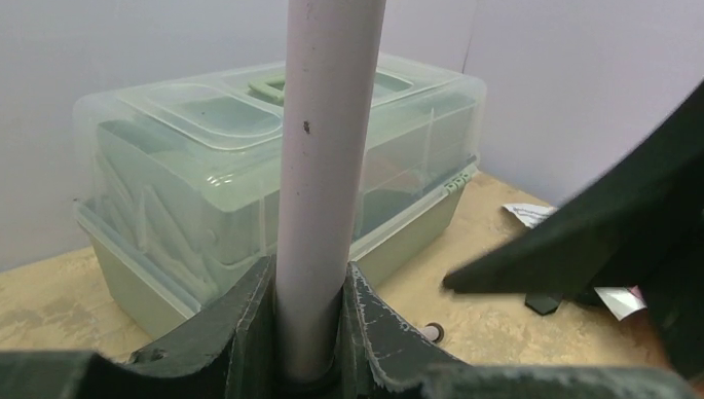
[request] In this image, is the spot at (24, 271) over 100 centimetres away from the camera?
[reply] no
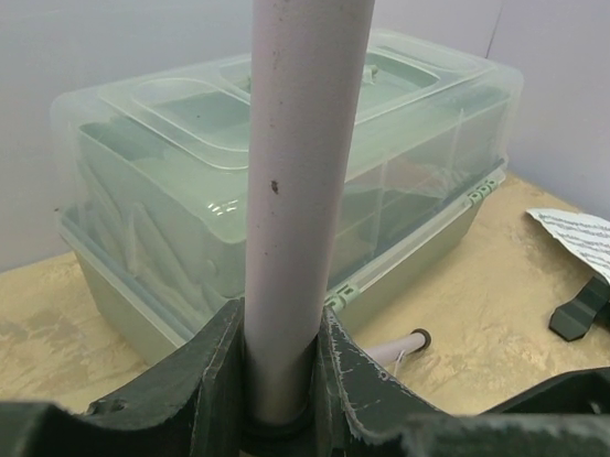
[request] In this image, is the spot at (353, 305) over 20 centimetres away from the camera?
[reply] yes
